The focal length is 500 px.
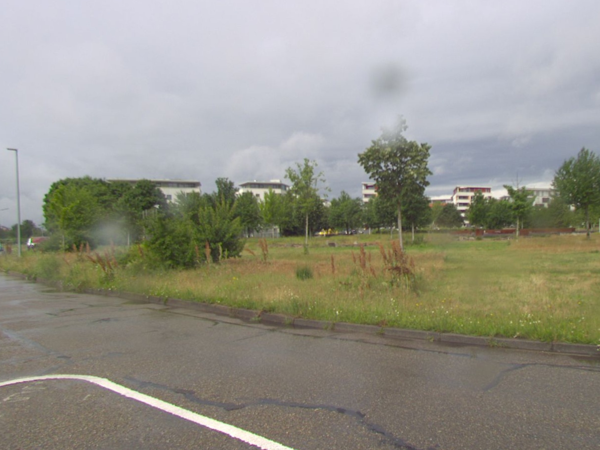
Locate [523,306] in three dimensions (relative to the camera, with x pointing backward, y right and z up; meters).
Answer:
(-8.67, 4.07, -1.45)

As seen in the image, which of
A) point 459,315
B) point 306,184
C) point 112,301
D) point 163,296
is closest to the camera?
point 459,315

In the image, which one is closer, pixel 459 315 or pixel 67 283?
pixel 459 315

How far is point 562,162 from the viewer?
3865cm

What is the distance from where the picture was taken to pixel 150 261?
19.0m

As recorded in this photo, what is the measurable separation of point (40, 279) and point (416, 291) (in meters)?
17.8

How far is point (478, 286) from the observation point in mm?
11841

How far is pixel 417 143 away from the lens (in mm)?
18312

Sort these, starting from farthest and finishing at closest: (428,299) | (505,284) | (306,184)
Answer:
(306,184) → (505,284) → (428,299)

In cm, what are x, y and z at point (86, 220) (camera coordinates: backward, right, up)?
(-7731, -3141, 62)

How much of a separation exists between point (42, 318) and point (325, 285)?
237 inches

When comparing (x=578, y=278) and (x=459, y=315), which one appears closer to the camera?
(x=459, y=315)

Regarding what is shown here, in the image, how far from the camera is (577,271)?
14680 millimetres

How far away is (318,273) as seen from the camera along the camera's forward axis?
48.3 feet

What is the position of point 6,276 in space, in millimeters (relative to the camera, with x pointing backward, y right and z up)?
(-31522, -17427, -3031)

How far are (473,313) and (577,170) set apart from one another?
3661 cm

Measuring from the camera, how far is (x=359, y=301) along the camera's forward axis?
9.82 m

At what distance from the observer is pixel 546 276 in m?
12.7

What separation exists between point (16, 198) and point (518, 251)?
1368 inches

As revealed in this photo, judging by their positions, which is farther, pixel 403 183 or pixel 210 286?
pixel 403 183

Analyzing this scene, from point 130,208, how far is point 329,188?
83.9ft

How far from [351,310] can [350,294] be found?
4.57 ft

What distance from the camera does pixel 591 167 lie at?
37.1 metres
